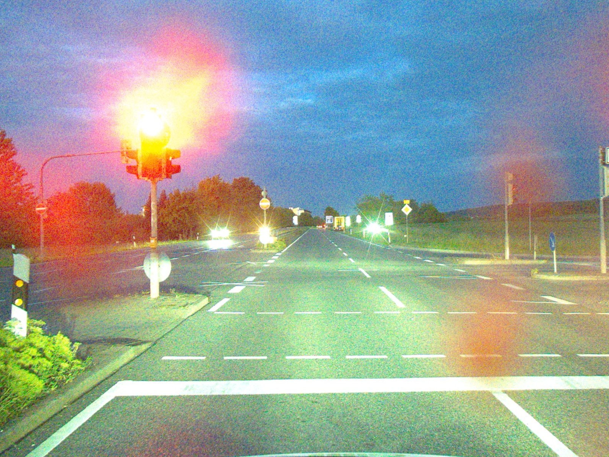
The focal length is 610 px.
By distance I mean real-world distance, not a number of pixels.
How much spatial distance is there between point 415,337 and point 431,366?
1.74 metres

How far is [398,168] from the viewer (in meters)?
46.9

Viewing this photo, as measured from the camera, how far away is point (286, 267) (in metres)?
23.0

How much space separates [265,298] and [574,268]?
47.1 ft

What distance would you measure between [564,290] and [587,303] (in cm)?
279

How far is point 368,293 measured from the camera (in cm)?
1401

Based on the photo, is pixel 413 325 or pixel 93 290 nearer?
pixel 413 325

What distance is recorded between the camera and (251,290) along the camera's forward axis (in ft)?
48.5

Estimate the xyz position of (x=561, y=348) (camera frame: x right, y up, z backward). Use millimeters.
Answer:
(3228, -1438, -7618)

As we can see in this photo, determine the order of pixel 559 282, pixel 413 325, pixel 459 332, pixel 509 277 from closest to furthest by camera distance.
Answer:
pixel 459 332 < pixel 413 325 < pixel 559 282 < pixel 509 277

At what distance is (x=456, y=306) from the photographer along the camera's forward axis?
11888 mm

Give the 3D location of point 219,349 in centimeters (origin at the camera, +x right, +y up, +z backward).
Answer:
(-106, -143, -770)

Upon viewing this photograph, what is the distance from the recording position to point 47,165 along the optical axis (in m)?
36.3

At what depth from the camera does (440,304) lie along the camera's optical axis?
12.1m

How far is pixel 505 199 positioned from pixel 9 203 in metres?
29.1

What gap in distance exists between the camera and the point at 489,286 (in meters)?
16.2

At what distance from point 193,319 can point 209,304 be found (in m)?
1.88

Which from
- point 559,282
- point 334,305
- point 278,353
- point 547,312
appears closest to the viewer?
point 278,353

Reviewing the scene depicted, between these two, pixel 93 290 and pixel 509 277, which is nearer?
pixel 93 290

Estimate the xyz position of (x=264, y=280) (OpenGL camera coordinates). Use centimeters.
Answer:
(-115, -142, -1756)

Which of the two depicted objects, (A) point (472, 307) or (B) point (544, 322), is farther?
(A) point (472, 307)

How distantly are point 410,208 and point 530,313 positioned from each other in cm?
3621

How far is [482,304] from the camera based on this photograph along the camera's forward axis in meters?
12.3
